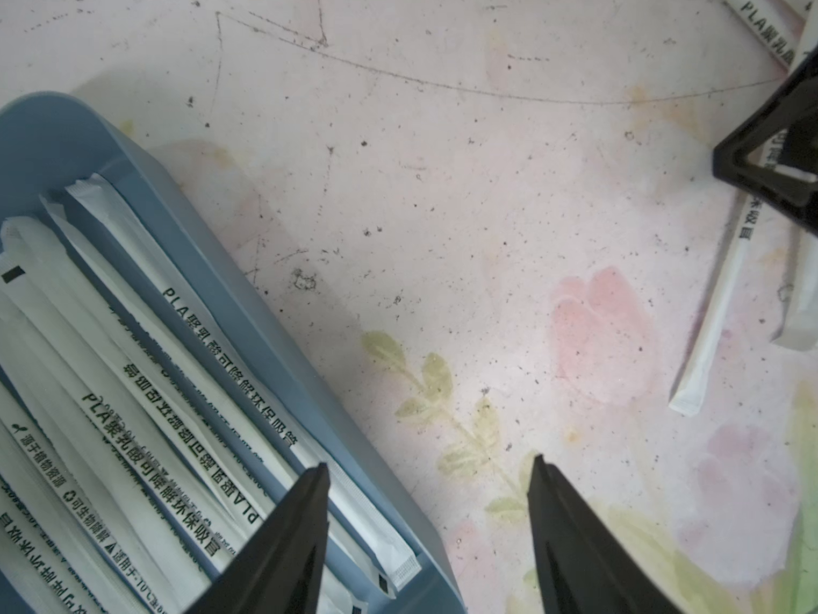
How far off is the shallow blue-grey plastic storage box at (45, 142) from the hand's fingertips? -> about 200 mm
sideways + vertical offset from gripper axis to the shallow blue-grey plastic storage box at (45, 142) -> left: 160 mm and up: 70 mm
